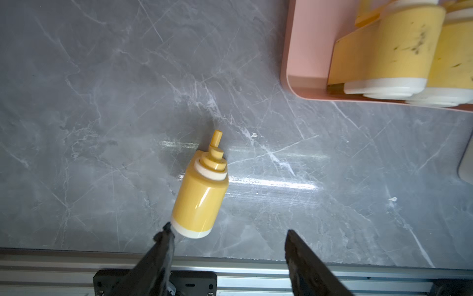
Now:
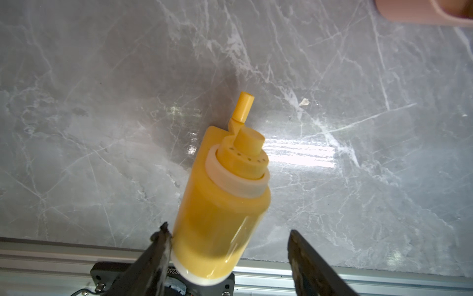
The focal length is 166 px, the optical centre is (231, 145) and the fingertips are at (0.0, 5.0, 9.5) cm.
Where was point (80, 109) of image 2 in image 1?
[113, 141]
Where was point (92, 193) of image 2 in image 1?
[109, 202]
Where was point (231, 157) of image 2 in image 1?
[206, 160]
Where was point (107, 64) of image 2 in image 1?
[136, 114]
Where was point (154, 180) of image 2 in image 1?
[157, 190]
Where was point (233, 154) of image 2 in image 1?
[207, 159]
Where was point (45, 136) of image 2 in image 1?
[85, 159]
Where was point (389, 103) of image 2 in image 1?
[303, 135]
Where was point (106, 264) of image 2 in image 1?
[107, 271]
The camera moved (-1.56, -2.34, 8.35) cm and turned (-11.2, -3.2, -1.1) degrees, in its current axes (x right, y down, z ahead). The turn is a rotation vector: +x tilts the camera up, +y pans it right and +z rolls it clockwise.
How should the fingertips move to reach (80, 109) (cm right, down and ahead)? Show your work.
Same point in image 1: (113, 141)
Lens distortion: small
Without the rotation = (113, 141) rotated by (11.2, 3.2, 1.1) degrees = (124, 107)
Disparity in x = 124 − 80 = 44 px
Pixels from centre = 124 − 231 = -107 px
Depth = (focal length × move right − pixels from centre × move ahead) ÷ disparity = (166 × (-1.56) − (-107) × 8.35) ÷ 44 = (-258.96 − (-893.45)) ÷ 44 = 634.49 ÷ 44 = 14.4 cm
Right of the camera ≈ -13.2 cm
Down from the camera ≈ -3.0 cm
From the fingertips = (right, down, depth) − fingertips = (-13.2, -3.0, 14.4) − (0.0, 5.0, 9.5) = (-13.2, -8.0, 4.9) cm
Between the fingers? no
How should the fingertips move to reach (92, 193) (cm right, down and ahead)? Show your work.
Same point in image 1: (109, 202)
Lens distortion: small
Without the rotation = (109, 202) rotated by (11.2, 3.2, 1.1) degrees = (127, 164)
Disparity in x = 127 − 92 = 35 px
Pixels from centre = 127 − 231 = -104 px
Depth = (focal length × move right − pixels from centre × move ahead) ÷ disparity = (166 × (-1.56) − (-104) × 8.35) ÷ 35 = (-258.96 − (-868.4)) ÷ 35 = 609.44 ÷ 35 = 17.4 cm
Right of the camera ≈ -14.6 cm
Down from the camera ≈ 4.7 cm
From the fingertips = (right, down, depth) − fingertips = (-14.6, 4.7, 17.4) − (0.0, 5.0, 9.5) = (-14.6, -0.3, 7.9) cm
Between the fingers? no
